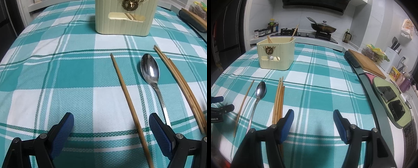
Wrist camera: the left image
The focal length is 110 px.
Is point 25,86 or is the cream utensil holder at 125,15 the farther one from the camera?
the cream utensil holder at 125,15
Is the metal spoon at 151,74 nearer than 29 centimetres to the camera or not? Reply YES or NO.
YES
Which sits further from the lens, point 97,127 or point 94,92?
point 94,92
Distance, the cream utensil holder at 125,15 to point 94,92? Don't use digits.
twenty centimetres
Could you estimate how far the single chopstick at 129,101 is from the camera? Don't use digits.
sixteen centimetres
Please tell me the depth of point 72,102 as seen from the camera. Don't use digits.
sixteen centimetres
